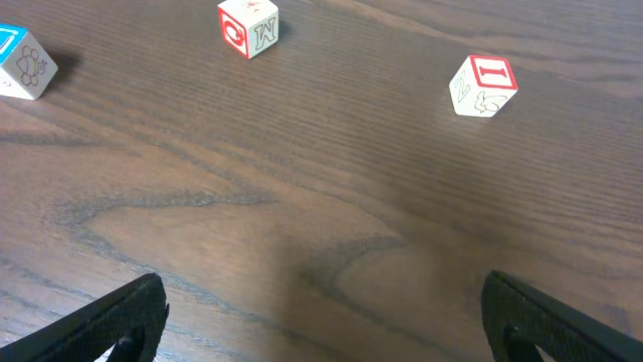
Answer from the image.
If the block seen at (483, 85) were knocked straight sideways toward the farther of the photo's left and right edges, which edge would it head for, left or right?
left
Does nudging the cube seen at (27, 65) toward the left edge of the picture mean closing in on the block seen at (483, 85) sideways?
no
